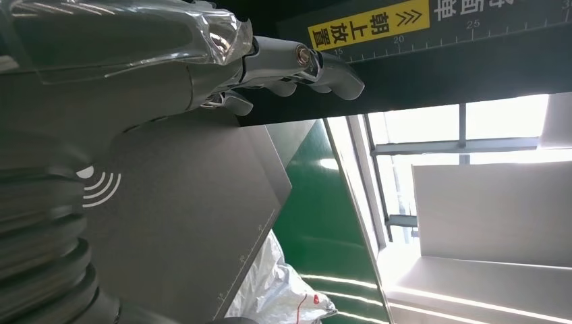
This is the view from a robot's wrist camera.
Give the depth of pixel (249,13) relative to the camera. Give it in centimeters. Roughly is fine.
22 cm
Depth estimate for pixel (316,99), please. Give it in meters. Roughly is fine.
0.24 m
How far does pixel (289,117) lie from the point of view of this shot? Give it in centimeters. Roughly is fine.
27 cm
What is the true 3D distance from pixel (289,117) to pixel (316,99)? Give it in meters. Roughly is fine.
0.04 m
